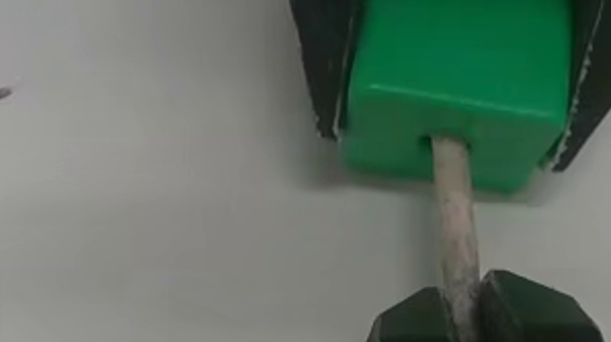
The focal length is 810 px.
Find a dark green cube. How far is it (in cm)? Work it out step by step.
Pixel: (462, 52)
Edges: (360, 35), (568, 69)
Span in the image = sqrt((568 - 360)**2 + (69 - 35)**2) = 211 px
Real span ~ 2.8 cm
Depth = focal length * real span / span in the image = 810 * 2.8 / 211 = 10.7 cm
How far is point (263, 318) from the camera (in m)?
0.115
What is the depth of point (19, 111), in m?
0.127
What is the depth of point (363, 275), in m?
0.119
